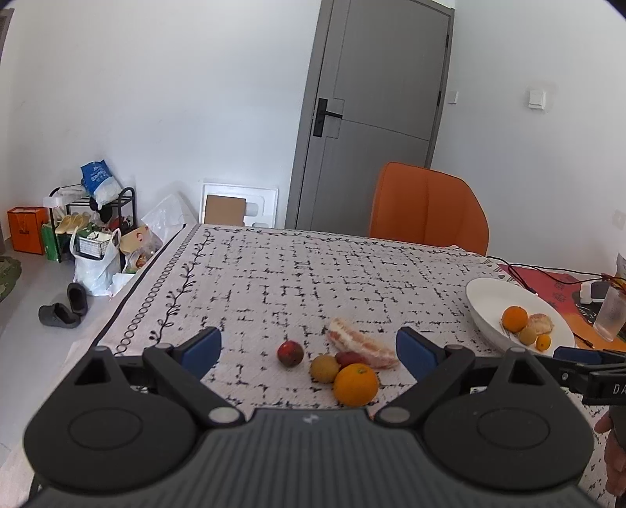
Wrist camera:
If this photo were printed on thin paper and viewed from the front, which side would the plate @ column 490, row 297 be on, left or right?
Right.

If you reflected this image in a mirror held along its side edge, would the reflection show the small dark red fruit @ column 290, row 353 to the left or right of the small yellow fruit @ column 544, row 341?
Right.

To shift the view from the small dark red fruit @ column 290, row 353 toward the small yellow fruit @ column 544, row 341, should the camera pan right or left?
Right.

